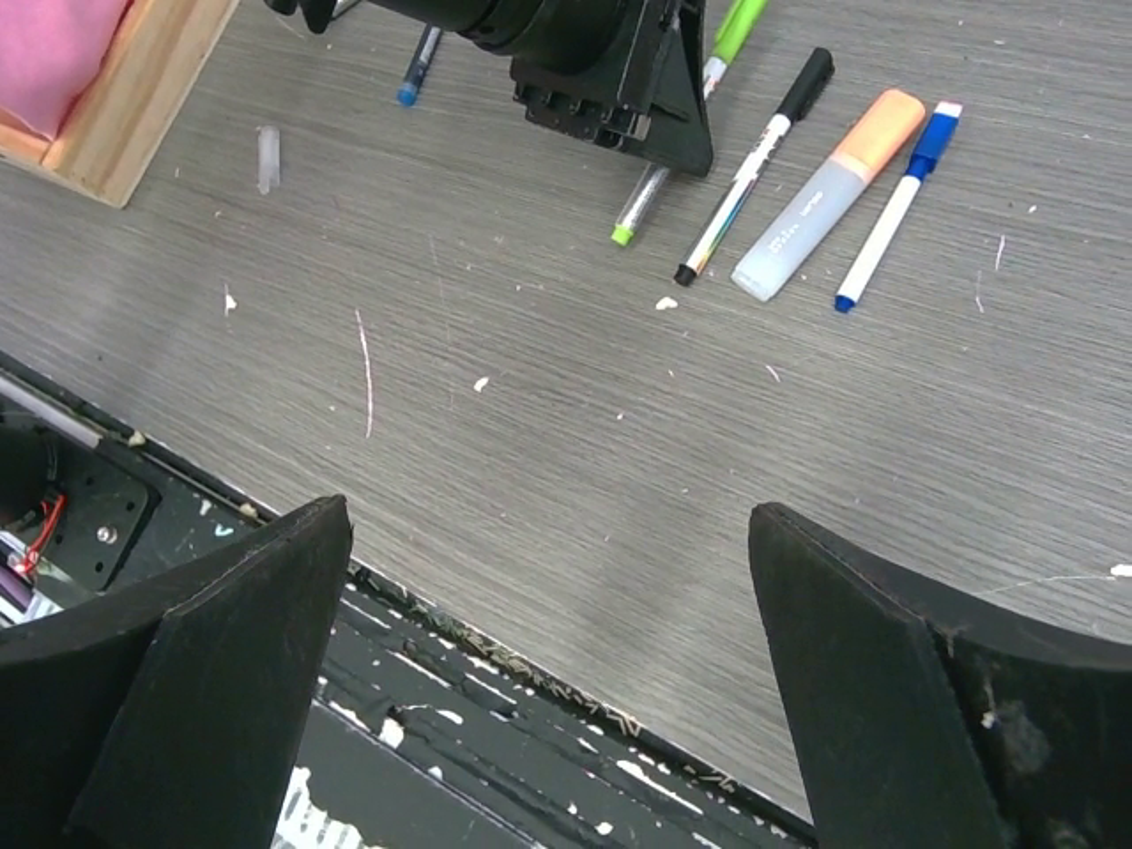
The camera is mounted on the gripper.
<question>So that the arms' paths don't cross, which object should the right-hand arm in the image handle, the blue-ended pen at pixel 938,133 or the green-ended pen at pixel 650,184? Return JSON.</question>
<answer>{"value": "the blue-ended pen"}</answer>
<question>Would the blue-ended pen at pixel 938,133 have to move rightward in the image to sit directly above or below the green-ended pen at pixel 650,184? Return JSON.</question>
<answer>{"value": "no"}</answer>
